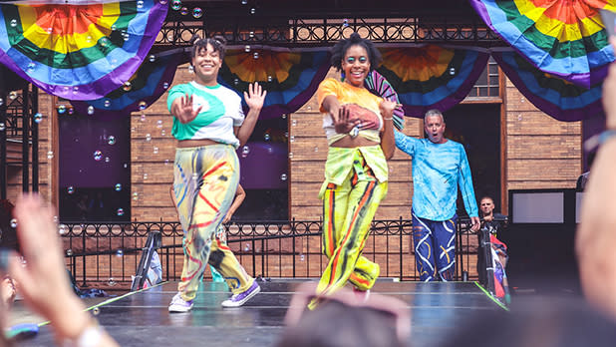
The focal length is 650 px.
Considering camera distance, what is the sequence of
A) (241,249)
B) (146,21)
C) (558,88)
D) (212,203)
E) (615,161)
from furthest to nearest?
(241,249)
(558,88)
(146,21)
(212,203)
(615,161)

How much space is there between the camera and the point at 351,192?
450 cm

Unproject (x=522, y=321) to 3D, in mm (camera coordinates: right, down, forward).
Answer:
(187, 129, 568)

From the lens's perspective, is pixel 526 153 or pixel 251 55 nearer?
pixel 251 55

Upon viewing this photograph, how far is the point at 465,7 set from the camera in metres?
8.61

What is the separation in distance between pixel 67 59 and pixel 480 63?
5513 millimetres

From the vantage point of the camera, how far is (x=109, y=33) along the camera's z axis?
22.5 feet

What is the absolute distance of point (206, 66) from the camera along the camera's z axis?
4.90 m

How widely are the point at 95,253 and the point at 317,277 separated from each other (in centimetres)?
496

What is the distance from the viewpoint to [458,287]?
6.43m

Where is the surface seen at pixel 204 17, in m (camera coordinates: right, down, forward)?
(-1.41, -2.13, 8.91)

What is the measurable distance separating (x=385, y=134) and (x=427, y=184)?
2996 mm

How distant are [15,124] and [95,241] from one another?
2645mm

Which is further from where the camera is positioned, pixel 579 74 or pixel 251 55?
pixel 251 55

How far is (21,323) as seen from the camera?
3941 mm

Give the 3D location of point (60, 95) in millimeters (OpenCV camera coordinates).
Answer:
(-2552, -806, 6730)

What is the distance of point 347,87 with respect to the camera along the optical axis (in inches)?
186

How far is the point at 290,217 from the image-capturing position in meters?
12.6

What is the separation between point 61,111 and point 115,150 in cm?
601

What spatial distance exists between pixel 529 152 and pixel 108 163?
8303 millimetres

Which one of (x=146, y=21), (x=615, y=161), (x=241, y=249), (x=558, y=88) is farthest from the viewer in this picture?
(x=241, y=249)

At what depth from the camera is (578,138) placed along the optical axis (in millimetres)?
12531
